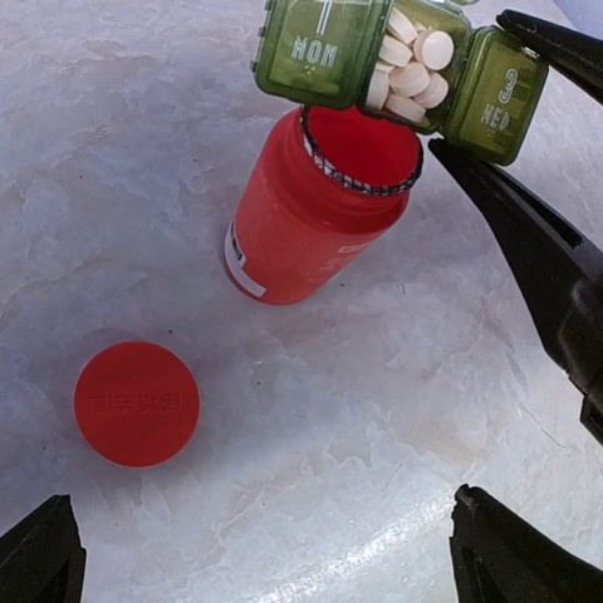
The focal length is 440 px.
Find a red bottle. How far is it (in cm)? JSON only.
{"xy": [336, 175], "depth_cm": 12.0}
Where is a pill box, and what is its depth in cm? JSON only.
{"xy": [324, 49], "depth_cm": 10.4}
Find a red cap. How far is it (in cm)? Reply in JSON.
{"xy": [137, 398], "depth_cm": 16.9}
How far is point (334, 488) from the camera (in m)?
0.197
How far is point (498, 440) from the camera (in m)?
0.226
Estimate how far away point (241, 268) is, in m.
0.192
